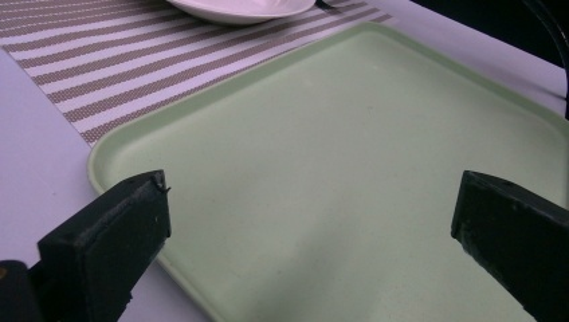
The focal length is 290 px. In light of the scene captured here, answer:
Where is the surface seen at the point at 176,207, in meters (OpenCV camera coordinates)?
(-0.060, 0.026, 0.162)

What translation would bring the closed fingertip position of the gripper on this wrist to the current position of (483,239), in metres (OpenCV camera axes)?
(0.046, 0.014, -0.033)

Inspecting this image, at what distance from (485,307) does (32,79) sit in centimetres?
32.5

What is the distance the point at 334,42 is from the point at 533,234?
30.3 centimetres

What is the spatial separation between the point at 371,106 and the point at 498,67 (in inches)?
10.52

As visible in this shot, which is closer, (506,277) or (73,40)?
(506,277)

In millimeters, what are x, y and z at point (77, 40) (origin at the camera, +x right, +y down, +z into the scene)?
(-175, -101, 243)

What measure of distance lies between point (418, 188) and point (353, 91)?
0.369 ft

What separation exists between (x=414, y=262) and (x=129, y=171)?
176 mm

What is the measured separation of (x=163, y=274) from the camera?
141 millimetres

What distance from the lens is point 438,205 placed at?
0.20m

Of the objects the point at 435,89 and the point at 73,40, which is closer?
the point at 73,40

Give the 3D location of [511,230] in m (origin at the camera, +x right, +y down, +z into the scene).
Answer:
(0.057, 0.017, 0.072)

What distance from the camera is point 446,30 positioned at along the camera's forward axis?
0.45 metres

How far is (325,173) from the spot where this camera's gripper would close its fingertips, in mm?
90

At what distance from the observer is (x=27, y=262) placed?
0.430 feet

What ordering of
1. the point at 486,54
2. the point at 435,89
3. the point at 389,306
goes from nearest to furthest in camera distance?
the point at 389,306 < the point at 435,89 < the point at 486,54

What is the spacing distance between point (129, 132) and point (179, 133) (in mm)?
30

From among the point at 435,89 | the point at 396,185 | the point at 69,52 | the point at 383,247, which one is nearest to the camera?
the point at 383,247

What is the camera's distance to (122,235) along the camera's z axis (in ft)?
0.21

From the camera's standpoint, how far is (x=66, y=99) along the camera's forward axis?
0.20m

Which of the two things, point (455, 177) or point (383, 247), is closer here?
point (383, 247)

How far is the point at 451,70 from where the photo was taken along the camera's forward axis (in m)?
0.35

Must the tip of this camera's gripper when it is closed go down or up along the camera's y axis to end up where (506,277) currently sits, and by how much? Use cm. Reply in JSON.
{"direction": "down", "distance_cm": 2.2}

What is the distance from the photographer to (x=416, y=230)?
0.19 metres

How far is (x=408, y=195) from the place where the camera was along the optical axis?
0.673ft

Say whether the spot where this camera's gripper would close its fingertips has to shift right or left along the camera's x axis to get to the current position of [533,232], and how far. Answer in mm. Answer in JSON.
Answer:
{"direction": "right", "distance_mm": 48}
